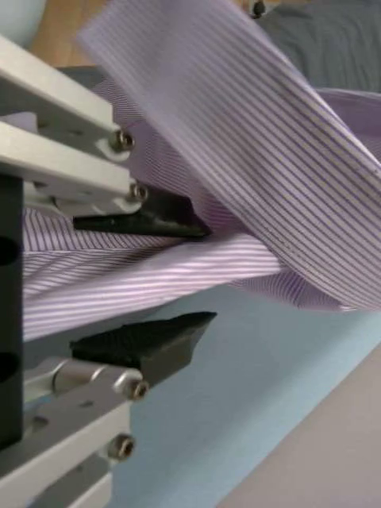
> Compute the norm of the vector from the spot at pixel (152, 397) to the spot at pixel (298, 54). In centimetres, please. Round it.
82cm
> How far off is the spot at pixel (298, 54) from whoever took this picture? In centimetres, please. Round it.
57cm
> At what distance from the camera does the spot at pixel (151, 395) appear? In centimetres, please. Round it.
58cm
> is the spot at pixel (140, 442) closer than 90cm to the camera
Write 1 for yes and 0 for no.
1
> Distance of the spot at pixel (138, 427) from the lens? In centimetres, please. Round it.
54cm
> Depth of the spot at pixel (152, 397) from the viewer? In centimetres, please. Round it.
58cm
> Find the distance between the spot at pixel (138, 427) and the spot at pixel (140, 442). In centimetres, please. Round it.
3cm
